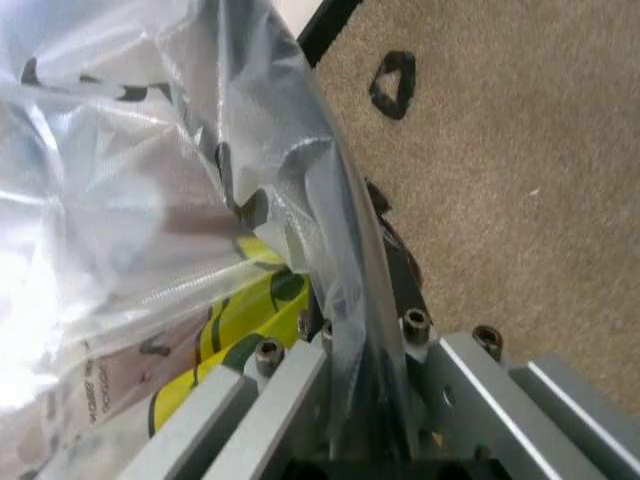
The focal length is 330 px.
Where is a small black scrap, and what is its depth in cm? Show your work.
Location: (396, 60)
Edges: (375, 75), (413, 90)
Size in the image = sqrt((413 - 375)^2 + (90 - 75)^2) = 41 px
True size ≈ 5.6 cm
Depth = focal length * true size / size in the image = 330 * 5.6 / 41 = 45.1 cm
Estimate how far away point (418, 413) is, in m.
0.09
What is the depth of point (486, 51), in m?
0.37
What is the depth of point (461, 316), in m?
0.36
